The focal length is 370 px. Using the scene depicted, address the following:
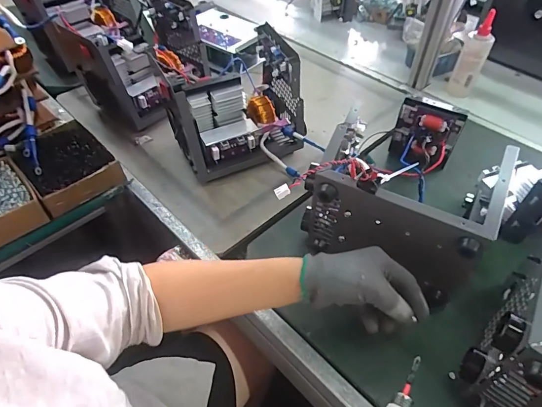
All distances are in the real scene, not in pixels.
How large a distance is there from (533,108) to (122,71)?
952 millimetres

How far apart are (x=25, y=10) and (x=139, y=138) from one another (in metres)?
0.370

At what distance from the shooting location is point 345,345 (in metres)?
0.458

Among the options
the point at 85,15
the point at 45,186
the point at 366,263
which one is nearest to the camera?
the point at 366,263

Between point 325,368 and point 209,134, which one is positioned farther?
point 209,134

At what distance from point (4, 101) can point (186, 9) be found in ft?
1.190

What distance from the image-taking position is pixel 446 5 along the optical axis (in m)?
0.726

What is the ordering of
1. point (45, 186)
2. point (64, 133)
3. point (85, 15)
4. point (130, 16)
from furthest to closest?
point (130, 16) → point (85, 15) → point (64, 133) → point (45, 186)

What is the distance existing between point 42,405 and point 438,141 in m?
0.630

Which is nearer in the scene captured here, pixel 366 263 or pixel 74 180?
pixel 366 263

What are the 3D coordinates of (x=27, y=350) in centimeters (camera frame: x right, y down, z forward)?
(-17.2, 10.4, 26.5)

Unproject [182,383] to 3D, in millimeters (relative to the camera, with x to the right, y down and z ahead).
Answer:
(-130, 266, 551)

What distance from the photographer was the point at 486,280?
52.7cm

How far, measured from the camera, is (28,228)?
1.913 feet

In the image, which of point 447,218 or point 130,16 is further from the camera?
point 130,16

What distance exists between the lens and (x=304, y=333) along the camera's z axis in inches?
18.58

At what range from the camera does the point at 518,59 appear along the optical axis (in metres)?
0.906

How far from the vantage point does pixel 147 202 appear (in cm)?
62.0

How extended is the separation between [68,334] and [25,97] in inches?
19.78

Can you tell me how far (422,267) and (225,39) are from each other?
725 mm

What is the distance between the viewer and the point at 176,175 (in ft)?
2.189

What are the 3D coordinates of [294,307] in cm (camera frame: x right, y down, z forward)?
(3.2, 13.7, 48.7)

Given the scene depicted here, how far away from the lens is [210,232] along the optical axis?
590 millimetres
